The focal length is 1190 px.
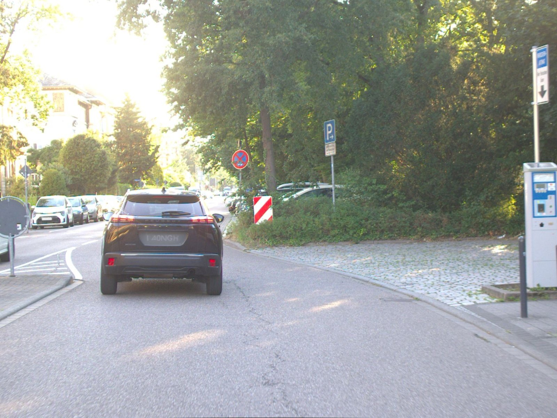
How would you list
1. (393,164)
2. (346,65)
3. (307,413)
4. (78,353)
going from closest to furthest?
(307,413)
(78,353)
(393,164)
(346,65)

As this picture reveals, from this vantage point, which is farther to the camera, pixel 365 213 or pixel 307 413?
pixel 365 213

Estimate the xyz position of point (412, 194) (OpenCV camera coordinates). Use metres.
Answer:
(3.72, -0.40, 33.25)

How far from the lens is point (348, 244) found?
3158cm

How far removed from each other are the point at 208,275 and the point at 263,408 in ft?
26.6

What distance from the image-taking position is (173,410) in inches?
328

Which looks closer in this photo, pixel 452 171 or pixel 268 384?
pixel 268 384

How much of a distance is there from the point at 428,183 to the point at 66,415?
25.4m

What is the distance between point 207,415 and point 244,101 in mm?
27069

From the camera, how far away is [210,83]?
33.0 meters

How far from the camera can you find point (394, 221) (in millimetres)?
32089

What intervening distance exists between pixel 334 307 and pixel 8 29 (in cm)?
4868

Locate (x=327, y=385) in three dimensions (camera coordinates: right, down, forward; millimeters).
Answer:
(385, 1384, 9428)

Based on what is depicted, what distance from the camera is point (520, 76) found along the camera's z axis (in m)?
31.2

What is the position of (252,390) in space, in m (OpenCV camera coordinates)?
(-0.20, 1.38, 9.14)

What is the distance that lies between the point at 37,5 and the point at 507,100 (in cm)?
4751

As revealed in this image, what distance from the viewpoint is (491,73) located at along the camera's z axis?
3093 cm

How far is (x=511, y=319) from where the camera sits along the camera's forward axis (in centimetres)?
1399

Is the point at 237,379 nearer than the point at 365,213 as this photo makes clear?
Yes

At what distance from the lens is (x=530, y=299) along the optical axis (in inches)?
618

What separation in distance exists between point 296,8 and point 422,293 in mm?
14171

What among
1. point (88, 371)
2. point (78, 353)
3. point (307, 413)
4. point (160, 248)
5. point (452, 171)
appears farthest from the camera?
point (452, 171)

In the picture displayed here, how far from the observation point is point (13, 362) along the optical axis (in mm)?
10406
